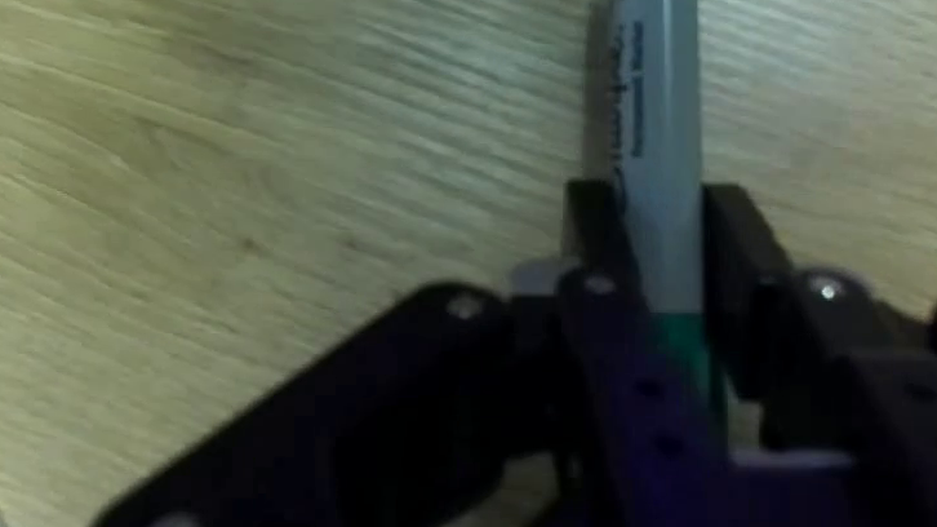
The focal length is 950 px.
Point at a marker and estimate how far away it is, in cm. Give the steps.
Position in the image: (651, 20)
Endpoints: (611, 127), (700, 122)
Size in pixels = sqrt((700 - 611)^2 + (127 - 122)^2) = 89 px
Physical size ≈ 1.5 cm
Distance = focal length * physical size / size in pixels = 950 * 1.5 / 89 = 16.0 cm
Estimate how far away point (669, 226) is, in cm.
15.6
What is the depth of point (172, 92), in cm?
21.5
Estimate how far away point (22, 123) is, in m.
0.218
